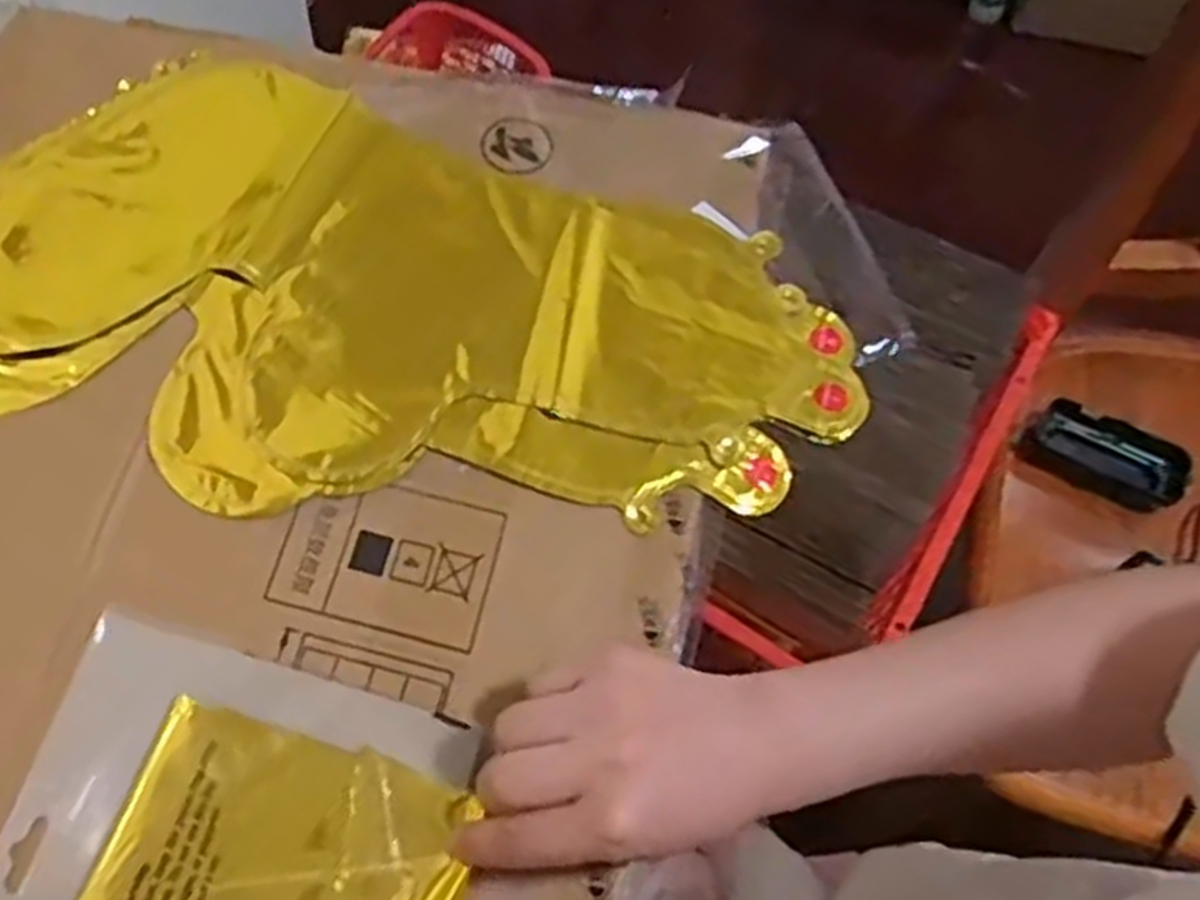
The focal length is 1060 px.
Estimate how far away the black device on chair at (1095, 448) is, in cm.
83.8
